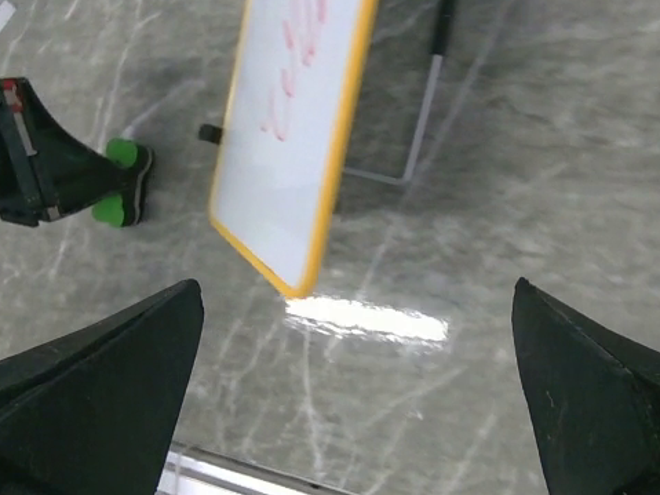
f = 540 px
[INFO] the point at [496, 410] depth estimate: 373 mm
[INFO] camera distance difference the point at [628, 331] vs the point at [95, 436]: 235 mm
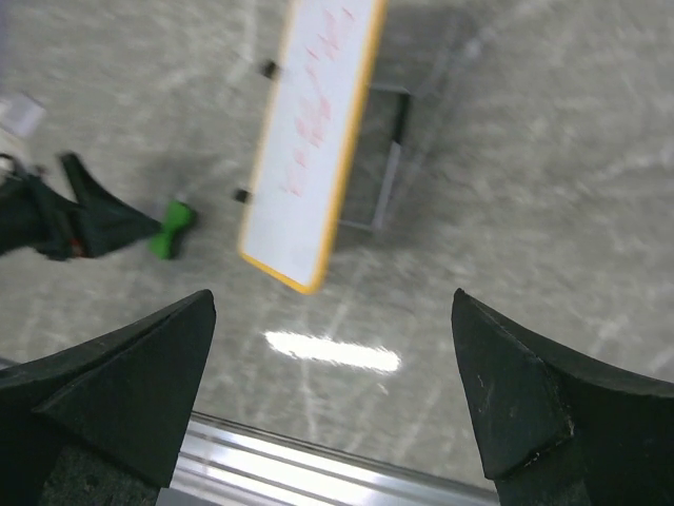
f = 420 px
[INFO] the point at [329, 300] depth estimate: 455 mm
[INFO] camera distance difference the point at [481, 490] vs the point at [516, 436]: 305 mm
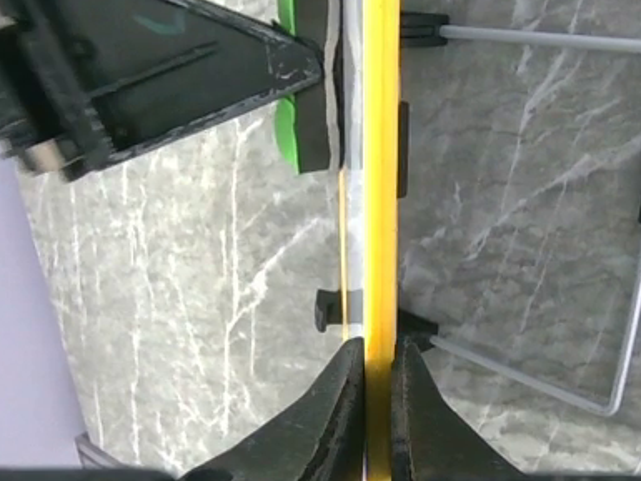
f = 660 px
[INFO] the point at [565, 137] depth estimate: 255 mm
